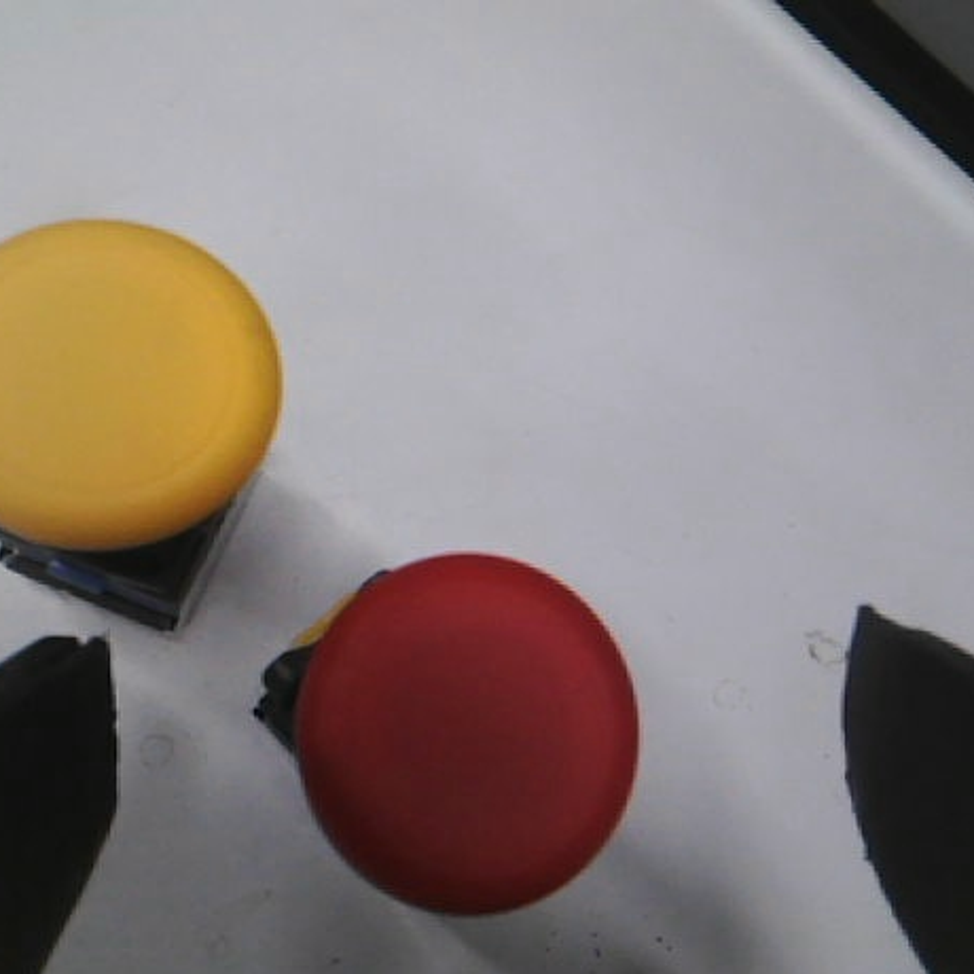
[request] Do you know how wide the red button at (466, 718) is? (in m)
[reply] 0.04 meters
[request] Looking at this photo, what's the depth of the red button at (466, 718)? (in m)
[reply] 0.11 meters
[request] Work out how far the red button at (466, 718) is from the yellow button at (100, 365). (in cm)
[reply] 6 centimeters
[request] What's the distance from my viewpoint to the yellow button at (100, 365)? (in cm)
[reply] 12 centimeters
